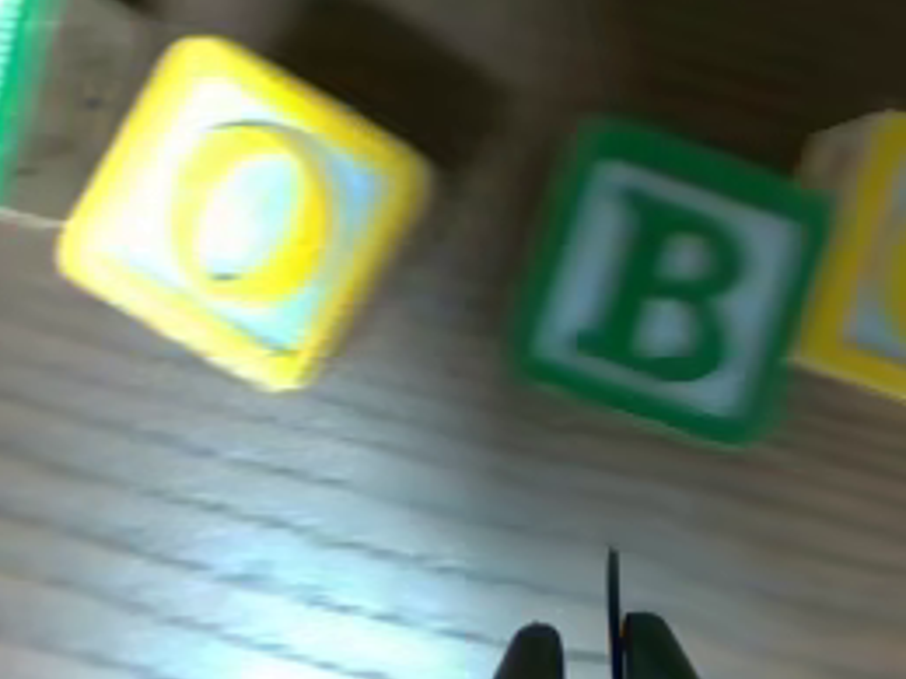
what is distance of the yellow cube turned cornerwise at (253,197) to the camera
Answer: Roughly 12.3 cm
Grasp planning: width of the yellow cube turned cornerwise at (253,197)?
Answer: Roughly 3.1 cm
